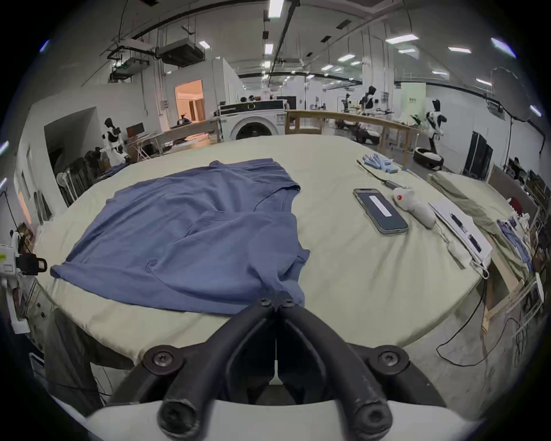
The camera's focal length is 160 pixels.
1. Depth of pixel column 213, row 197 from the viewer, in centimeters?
Estimated at 33.6 centimeters.
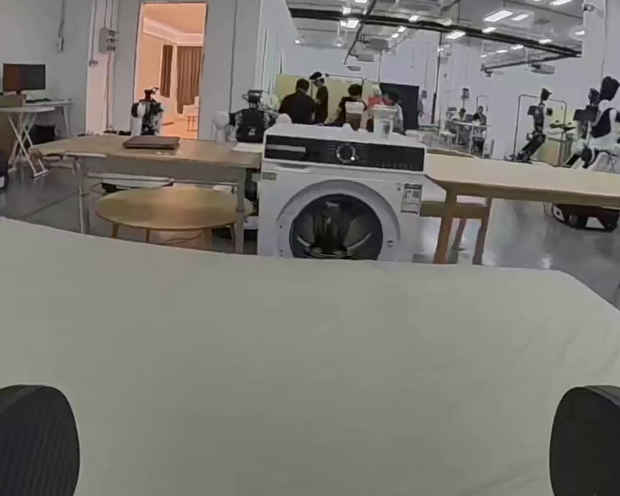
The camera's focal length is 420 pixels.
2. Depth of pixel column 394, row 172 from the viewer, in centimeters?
Estimated at 144.1 centimeters.
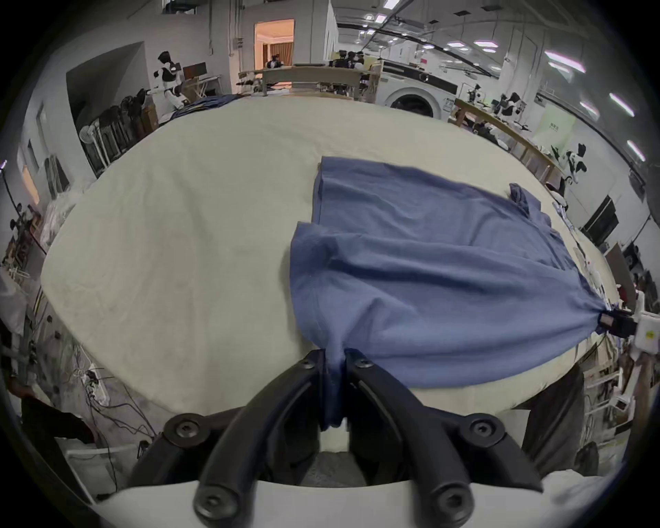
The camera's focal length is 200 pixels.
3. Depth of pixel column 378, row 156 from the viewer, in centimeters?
Estimated at 31.4 centimeters.
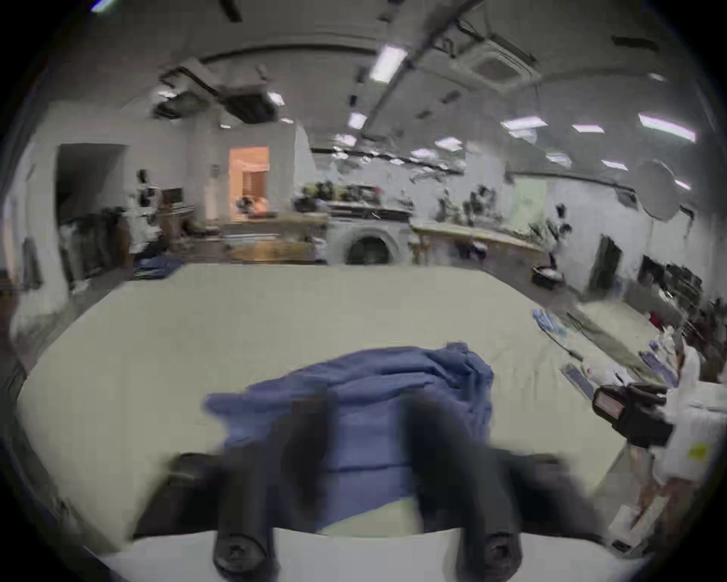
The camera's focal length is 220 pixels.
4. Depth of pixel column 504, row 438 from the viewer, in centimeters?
Estimated at 26.0 centimeters.
